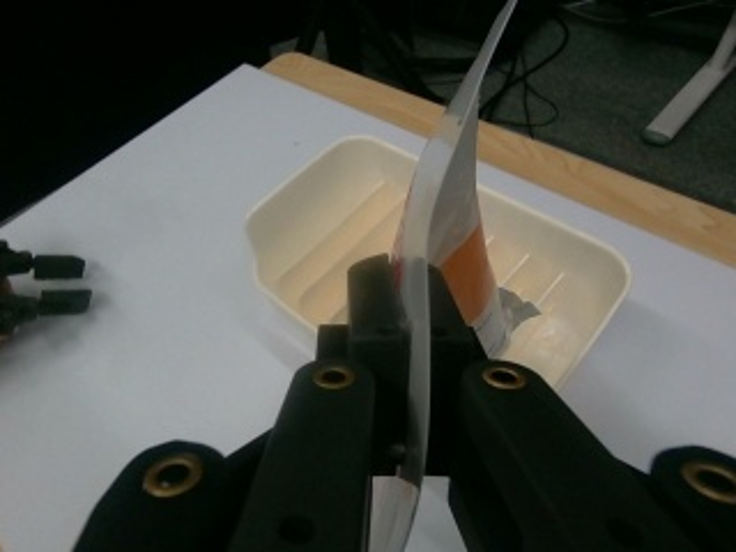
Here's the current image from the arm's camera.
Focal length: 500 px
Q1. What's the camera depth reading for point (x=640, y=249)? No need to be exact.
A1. Close to 0.42 metres.

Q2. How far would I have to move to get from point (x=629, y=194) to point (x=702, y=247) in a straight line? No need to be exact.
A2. 0.08 metres or so.

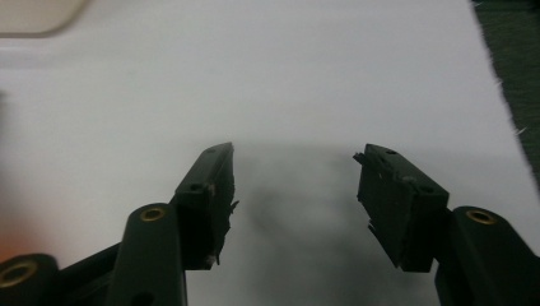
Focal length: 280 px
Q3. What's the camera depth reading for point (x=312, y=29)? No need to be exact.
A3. Close to 0.18 metres.

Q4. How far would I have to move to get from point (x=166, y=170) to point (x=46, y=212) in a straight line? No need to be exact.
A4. 0.06 metres or so.

